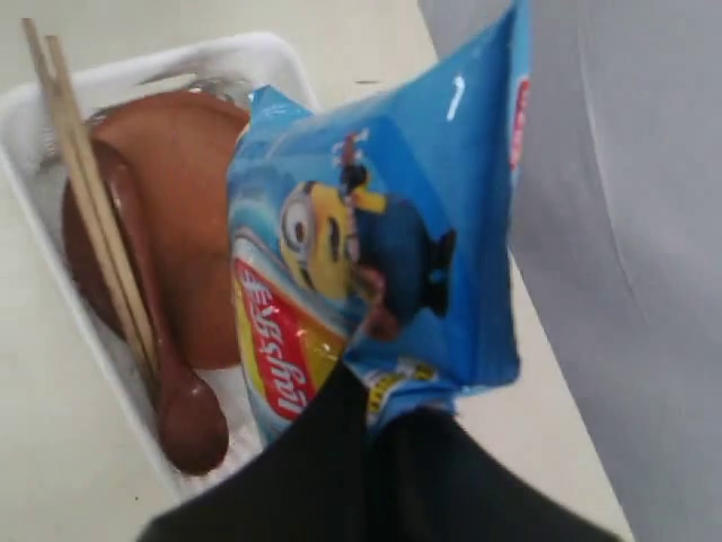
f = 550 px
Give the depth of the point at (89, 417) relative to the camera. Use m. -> 0.317 m
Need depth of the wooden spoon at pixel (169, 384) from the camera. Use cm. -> 28.1 cm
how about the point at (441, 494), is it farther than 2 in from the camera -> yes
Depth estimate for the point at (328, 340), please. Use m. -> 0.111 m
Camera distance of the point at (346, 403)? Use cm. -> 9.2 cm
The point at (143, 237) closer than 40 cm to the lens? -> yes
